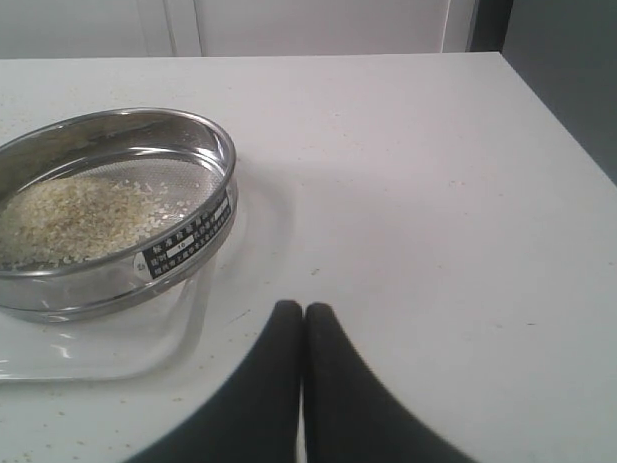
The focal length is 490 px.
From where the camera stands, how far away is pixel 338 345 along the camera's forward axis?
0.096 m

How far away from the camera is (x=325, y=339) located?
0.320ft

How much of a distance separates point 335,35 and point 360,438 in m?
0.783

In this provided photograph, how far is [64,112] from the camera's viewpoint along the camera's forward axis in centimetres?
56.3

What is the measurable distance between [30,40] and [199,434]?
35.41 inches

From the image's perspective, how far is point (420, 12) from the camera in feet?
2.452

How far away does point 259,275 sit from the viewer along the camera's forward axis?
356 millimetres

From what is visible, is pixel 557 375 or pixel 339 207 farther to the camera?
pixel 339 207

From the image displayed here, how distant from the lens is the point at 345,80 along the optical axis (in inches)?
24.21

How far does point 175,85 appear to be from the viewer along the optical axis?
616 millimetres

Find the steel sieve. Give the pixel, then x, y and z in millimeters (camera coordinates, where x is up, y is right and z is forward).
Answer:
(176, 128), at (92, -117, 434)

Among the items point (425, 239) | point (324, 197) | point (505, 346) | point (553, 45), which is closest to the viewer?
point (505, 346)

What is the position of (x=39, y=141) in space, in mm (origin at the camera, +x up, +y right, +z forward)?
(75, -222, 406)

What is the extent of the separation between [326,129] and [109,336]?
304mm

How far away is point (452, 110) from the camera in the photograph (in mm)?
543

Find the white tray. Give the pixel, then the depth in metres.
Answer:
(96, 354), 0.307 metres

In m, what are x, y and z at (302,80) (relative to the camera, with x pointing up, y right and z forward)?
(0.192, -0.008, 0.619)

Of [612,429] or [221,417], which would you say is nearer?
[221,417]

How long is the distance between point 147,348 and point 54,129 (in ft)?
0.718
